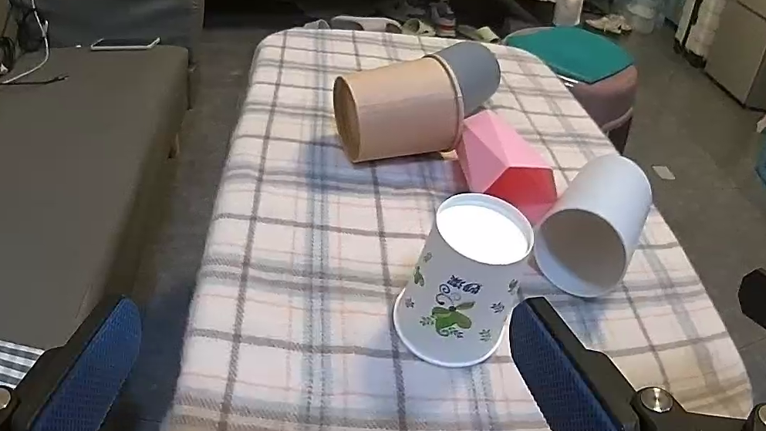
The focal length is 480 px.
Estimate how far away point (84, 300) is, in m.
0.51
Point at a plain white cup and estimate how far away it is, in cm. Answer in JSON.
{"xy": [587, 240], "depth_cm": 27.9}
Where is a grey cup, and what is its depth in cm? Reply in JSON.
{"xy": [476, 69], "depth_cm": 44.1}
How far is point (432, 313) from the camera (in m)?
0.24
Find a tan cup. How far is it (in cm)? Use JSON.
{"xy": [403, 108], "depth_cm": 36.2}
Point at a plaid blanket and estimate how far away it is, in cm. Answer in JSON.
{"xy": [304, 417], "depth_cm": 22.2}
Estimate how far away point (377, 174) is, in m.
0.39
